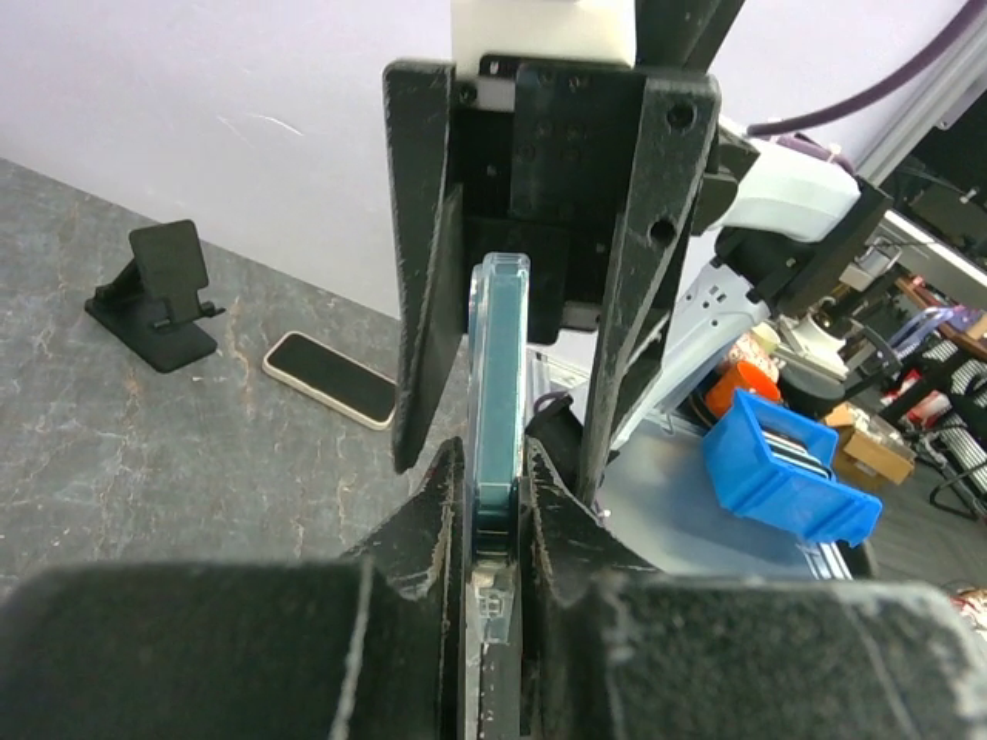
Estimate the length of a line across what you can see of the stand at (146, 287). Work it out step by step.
Actual size ≈ 13.4 cm
Opposite edges: (129, 237), (174, 369)
Apparent size = √((174 - 129)² + (369 - 237)²) = 139 px
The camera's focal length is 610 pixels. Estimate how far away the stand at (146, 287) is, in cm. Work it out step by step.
Distance from the camera = focal length · actual size / apparent size = 610 · 13.4 / 139 = 58.8 cm
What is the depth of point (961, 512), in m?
3.312
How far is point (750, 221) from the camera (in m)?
0.428
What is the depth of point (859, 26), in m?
0.669
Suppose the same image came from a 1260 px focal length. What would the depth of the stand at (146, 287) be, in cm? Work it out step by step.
Distance from the camera = focal length · actual size / apparent size = 1260 · 13.4 / 139 = 121.5 cm
